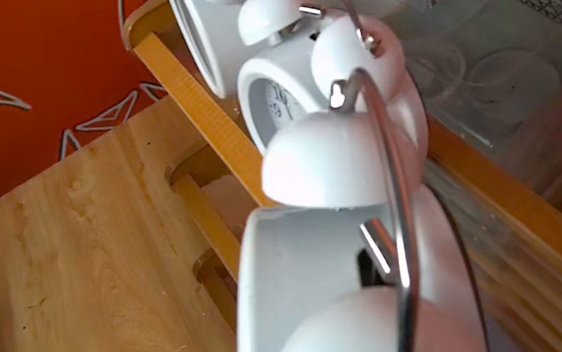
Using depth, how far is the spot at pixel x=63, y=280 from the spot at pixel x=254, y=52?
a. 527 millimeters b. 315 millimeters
a. 527 millimeters

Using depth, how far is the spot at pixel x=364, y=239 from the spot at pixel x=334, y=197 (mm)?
9 millimeters.

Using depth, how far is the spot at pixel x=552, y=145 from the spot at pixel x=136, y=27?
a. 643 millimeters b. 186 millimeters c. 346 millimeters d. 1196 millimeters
c. 346 millimeters

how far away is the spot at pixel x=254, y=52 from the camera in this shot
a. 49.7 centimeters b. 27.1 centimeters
b. 27.1 centimeters

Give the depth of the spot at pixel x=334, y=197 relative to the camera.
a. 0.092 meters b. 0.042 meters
a. 0.092 meters

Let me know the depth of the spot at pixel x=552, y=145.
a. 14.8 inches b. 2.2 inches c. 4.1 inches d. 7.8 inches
a. 14.8 inches

